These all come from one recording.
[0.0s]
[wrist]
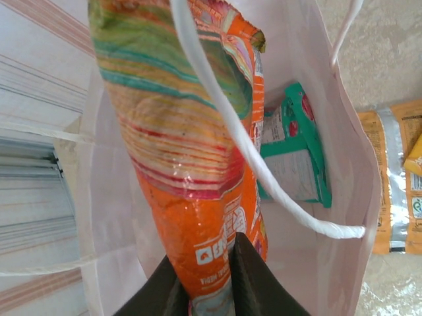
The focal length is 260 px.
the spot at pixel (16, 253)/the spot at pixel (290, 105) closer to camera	The spot at pixel (290, 105)
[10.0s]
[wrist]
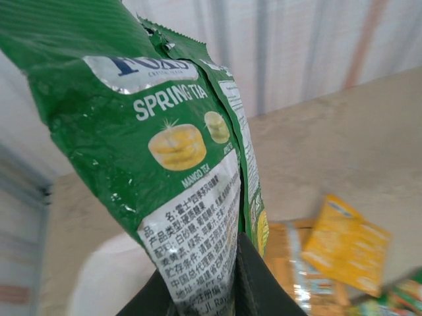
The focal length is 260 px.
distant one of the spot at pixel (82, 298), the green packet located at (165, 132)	The spot at pixel (82, 298)
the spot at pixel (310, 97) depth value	72.1 centimetres
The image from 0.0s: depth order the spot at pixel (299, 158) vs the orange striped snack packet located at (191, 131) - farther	The spot at pixel (299, 158)
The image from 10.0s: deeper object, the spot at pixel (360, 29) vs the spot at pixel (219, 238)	The spot at pixel (360, 29)
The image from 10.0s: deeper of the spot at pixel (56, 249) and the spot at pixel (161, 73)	The spot at pixel (56, 249)
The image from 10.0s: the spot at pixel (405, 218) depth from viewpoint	50.7 centimetres
